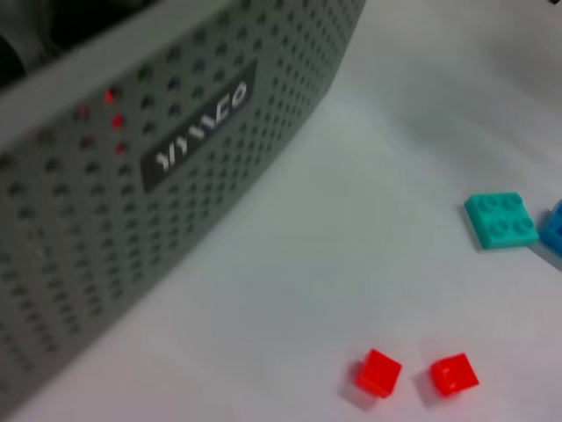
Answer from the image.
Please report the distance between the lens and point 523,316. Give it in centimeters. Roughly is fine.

29 cm.

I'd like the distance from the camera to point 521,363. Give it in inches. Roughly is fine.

11 in.

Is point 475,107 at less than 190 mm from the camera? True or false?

False.

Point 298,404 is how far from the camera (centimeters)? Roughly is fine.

24 cm.

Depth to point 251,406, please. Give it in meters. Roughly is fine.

0.24 m.

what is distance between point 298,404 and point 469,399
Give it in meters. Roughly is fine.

0.08 m.

